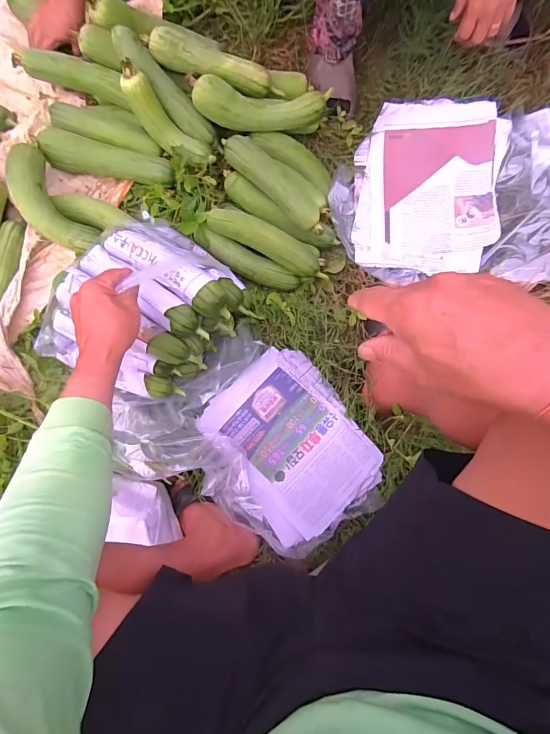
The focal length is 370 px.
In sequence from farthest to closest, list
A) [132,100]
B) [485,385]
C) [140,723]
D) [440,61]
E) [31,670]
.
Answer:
[440,61] → [132,100] → [140,723] → [31,670] → [485,385]

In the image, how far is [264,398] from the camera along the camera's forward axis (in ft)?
2.28

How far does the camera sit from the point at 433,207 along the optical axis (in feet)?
2.32

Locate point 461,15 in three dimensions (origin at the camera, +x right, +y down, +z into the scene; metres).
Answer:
(0.290, -0.546, 0.581)

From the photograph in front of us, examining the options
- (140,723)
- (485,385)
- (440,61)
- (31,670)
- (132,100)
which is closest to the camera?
(485,385)

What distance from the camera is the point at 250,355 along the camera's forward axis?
0.67 metres

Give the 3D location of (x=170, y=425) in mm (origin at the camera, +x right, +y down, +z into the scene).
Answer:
(-181, 101, 647)

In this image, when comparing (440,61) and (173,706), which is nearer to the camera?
(173,706)

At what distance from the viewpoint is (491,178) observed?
68.6cm

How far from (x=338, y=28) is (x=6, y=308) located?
30.17 inches

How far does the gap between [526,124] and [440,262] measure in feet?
0.95

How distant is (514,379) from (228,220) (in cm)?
57.7

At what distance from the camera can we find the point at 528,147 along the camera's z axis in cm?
66.7

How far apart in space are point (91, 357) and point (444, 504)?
407mm

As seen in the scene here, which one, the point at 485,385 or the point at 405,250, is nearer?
the point at 485,385

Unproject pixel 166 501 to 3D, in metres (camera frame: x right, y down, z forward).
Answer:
(-0.185, 0.230, 0.640)

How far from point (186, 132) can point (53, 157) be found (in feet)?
0.87

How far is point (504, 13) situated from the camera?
562 millimetres

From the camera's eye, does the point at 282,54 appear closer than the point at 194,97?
No

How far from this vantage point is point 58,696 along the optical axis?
237 millimetres

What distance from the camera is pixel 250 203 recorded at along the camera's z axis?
2.305 ft

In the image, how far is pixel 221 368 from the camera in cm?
67.5

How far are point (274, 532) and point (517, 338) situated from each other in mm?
574
